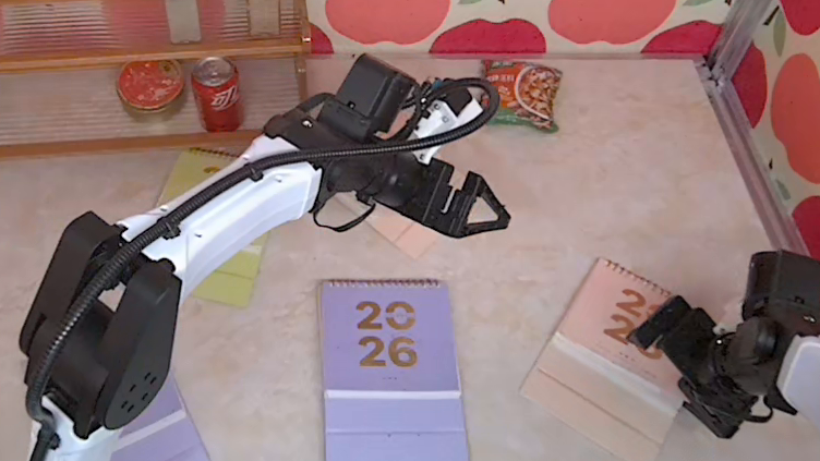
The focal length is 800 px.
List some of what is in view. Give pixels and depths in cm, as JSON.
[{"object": "flat red tin can", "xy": [149, 88], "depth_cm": 112.8}]
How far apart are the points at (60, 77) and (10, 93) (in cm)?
8.1
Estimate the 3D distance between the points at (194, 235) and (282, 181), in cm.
9.8
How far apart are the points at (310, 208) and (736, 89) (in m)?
0.906
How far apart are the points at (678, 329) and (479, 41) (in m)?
0.559
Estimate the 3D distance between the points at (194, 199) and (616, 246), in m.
0.666
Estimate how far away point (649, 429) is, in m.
0.867
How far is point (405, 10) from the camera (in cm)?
120.3
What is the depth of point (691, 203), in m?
1.059
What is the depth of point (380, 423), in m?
0.870
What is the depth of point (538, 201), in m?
1.073
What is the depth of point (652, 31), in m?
1.230
